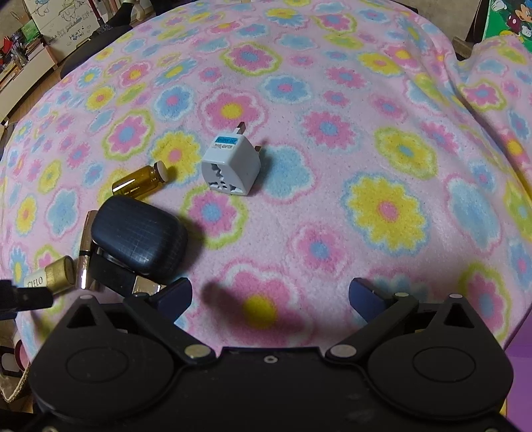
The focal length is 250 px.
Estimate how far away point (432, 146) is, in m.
0.185
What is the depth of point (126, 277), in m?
0.151
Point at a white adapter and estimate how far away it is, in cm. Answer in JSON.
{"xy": [231, 162], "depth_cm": 15.9}
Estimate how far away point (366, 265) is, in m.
0.154
